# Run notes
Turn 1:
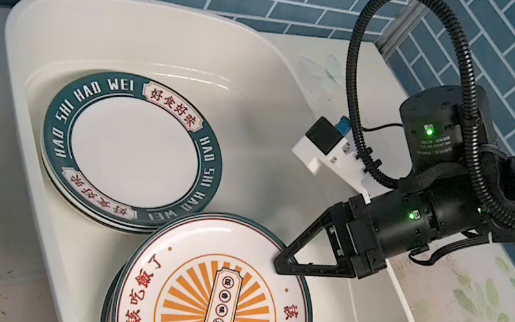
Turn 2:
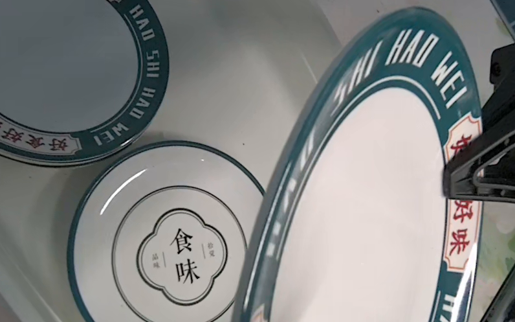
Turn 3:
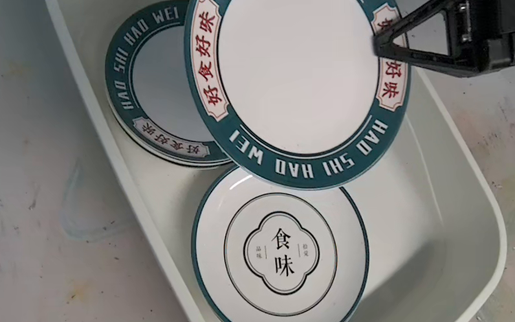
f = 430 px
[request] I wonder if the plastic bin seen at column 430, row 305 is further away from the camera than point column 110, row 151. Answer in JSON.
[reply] {"answer": true}
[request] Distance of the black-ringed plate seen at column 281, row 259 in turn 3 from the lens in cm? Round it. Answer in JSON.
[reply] {"answer_cm": 43}
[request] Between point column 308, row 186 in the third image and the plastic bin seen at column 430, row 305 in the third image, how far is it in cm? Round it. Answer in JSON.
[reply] {"answer_cm": 22}
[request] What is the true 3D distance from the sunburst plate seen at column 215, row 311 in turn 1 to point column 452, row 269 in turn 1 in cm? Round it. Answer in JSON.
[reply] {"answer_cm": 45}
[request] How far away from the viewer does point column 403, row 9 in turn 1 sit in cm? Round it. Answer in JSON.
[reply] {"answer_cm": 94}
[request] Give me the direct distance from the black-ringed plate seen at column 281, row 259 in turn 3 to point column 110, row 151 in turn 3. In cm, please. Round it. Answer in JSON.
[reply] {"answer_cm": 19}
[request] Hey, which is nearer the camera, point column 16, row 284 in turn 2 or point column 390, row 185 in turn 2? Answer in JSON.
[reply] {"answer": "point column 390, row 185 in turn 2"}
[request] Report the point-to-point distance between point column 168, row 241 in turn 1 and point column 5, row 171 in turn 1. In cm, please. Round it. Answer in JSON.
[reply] {"answer_cm": 16}
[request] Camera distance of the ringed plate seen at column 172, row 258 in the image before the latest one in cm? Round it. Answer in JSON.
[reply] {"answer_cm": 38}
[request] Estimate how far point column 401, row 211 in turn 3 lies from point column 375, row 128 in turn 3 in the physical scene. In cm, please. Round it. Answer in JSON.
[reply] {"answer_cm": 20}
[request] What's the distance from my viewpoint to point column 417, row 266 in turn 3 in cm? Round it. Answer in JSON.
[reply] {"answer_cm": 48}
